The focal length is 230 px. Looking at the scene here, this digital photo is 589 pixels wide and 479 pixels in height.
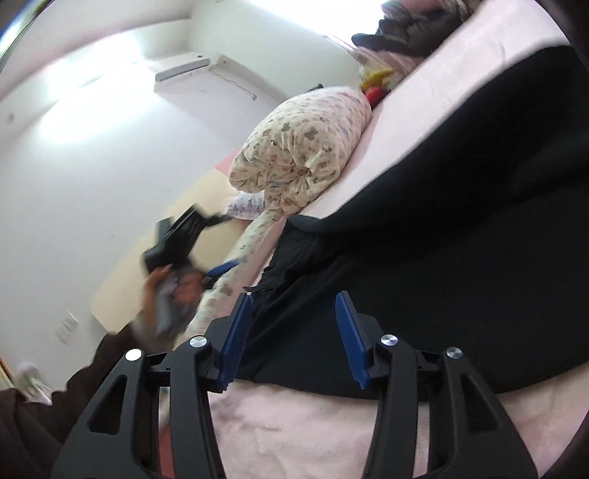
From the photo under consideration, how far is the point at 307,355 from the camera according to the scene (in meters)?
0.201

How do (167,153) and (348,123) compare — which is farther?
(167,153)

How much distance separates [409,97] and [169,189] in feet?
4.715

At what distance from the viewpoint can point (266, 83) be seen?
221.1cm

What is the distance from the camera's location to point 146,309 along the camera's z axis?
0.262 metres

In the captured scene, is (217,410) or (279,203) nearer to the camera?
(217,410)

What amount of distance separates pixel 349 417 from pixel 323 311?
12.7 cm

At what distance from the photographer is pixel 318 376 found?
0.545 feet

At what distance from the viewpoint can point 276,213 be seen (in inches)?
36.00

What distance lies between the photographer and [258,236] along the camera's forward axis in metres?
0.837

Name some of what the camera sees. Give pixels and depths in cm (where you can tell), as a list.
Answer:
- pants [460, 240]
- air conditioner [184, 68]: 167.9 cm

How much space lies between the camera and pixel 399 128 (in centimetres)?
46.5

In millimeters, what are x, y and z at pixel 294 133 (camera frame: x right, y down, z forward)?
(0, -342, 673)

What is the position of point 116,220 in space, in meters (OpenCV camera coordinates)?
(-1.079, -0.114, 1.061)

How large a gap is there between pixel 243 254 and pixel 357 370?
0.739m

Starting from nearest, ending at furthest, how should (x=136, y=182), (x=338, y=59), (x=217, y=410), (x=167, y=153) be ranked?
(x=217, y=410) < (x=136, y=182) < (x=167, y=153) < (x=338, y=59)

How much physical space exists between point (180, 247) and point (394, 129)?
55.5 centimetres

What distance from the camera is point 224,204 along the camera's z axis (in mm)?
1327
